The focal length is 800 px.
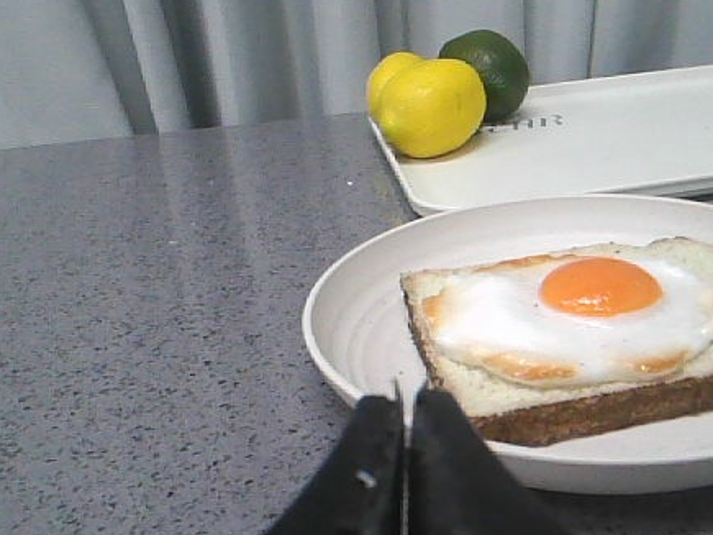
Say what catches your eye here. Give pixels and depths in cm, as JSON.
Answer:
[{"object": "white bowl-plate", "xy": [369, 327], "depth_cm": 31.3}, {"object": "sandwich", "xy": [605, 327], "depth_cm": 26.2}]

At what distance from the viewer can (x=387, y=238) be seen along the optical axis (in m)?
0.349

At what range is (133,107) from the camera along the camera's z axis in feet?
2.330

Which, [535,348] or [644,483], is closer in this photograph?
[644,483]

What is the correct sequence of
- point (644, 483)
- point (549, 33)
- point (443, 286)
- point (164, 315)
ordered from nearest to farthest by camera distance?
point (644, 483)
point (443, 286)
point (164, 315)
point (549, 33)

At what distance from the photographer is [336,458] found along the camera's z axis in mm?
99

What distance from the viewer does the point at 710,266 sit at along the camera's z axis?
307 millimetres

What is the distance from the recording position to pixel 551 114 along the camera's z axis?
0.618 m

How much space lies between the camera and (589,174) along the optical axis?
1.592ft

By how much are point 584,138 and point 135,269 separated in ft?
1.039

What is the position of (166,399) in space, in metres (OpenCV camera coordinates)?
(-0.069, 0.048, 0.299)

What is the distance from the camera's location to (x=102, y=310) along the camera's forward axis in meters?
0.378

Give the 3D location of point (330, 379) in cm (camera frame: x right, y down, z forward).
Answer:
(-0.8, 3.4, 24.3)

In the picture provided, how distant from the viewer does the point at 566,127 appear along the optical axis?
1.914 feet

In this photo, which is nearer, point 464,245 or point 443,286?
point 443,286

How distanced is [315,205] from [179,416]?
0.216 m

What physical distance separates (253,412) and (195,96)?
49.4 cm

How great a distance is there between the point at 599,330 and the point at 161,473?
0.484ft
